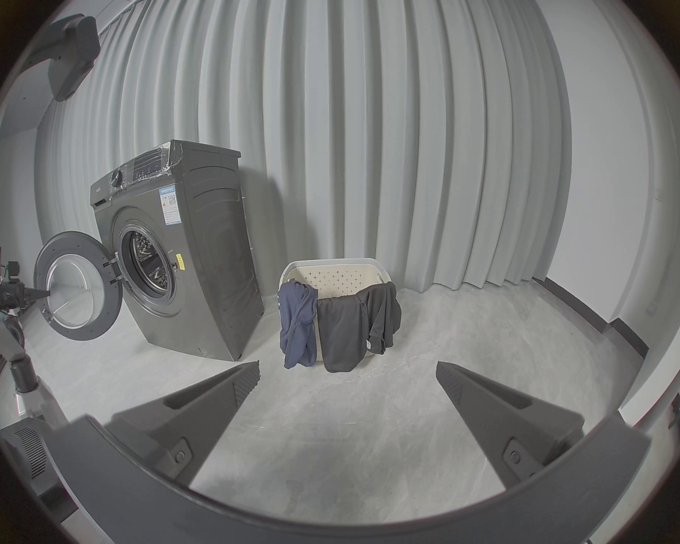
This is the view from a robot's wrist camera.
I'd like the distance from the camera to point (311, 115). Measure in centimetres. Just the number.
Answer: 77.8
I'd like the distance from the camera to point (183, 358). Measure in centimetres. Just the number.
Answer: 70.4
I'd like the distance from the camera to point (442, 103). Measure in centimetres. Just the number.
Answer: 68.6
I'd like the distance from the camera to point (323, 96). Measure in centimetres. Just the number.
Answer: 69.6
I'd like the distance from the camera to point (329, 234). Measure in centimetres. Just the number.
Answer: 99.8
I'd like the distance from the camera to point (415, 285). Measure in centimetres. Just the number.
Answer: 117.7
